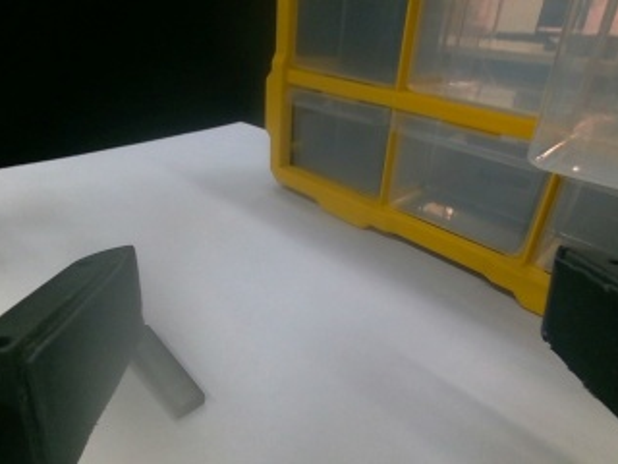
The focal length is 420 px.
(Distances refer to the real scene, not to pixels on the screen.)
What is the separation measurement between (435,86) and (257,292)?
0.191m

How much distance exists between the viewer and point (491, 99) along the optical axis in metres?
0.272

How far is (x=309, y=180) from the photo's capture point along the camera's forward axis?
1.319 feet

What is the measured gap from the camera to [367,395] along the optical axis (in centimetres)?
21.7

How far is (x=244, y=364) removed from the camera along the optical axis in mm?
231

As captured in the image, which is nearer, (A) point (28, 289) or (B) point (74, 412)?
(B) point (74, 412)

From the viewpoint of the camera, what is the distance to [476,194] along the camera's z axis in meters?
0.301

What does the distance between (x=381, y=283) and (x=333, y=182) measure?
0.421 ft

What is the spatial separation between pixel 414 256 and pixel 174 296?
0.604 feet

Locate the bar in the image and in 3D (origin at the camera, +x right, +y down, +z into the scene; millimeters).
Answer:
[167, 377], at (-75, 77, 219)

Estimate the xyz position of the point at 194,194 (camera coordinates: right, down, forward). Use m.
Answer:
(-0.115, -0.038, 0.420)

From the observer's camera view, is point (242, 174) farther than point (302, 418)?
Yes

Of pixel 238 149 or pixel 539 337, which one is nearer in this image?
pixel 539 337

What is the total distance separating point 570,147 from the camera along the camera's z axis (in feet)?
0.575

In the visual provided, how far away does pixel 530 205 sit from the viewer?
0.902 ft

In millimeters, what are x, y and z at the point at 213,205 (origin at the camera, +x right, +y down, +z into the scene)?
(-91, -25, 399)

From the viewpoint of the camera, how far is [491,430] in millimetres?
202

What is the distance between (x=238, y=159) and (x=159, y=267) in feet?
0.763
